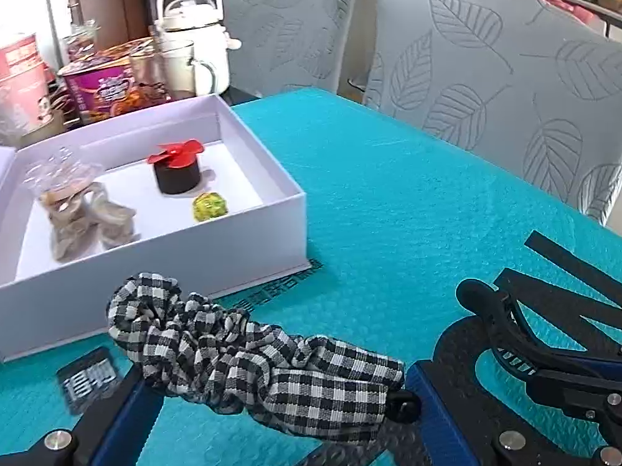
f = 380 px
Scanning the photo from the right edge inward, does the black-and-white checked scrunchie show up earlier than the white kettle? yes
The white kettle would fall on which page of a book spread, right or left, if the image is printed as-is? left
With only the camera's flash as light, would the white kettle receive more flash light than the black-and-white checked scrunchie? no
